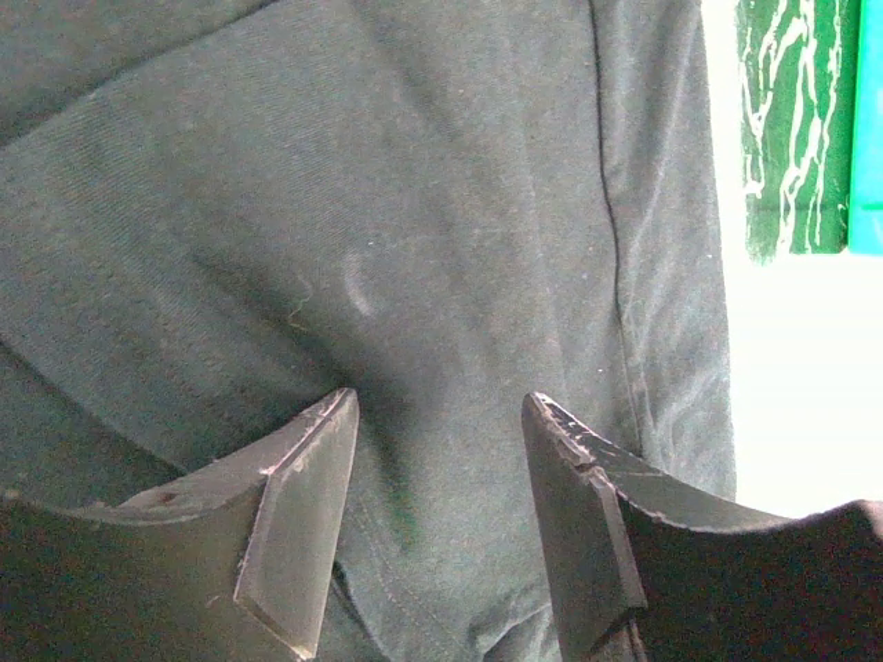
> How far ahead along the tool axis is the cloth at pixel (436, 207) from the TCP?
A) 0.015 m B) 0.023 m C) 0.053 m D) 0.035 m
C) 0.053 m
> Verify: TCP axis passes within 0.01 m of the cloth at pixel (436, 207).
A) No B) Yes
A) No
